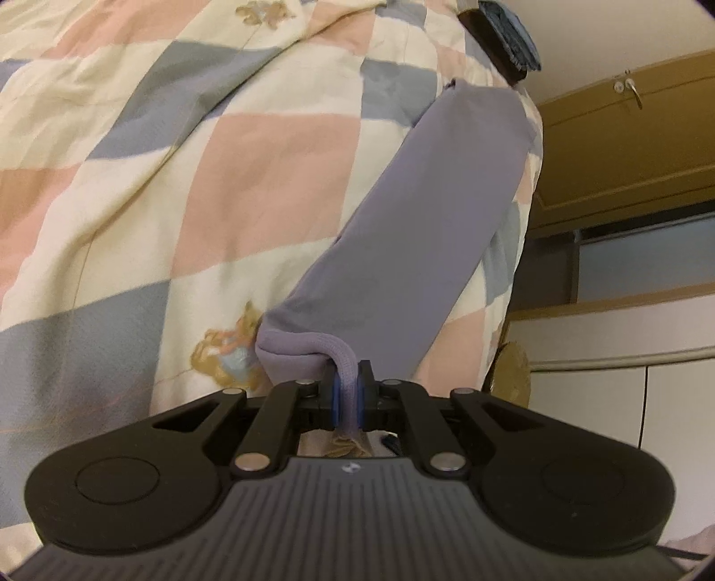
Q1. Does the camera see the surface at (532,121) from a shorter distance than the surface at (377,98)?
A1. no

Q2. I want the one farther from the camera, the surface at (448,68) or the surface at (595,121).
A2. The surface at (595,121) is farther.

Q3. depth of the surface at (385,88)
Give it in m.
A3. Close to 0.366 m.

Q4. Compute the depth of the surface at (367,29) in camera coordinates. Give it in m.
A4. Looks like 0.370 m.

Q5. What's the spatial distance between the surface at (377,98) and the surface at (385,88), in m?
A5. ~0.045 m

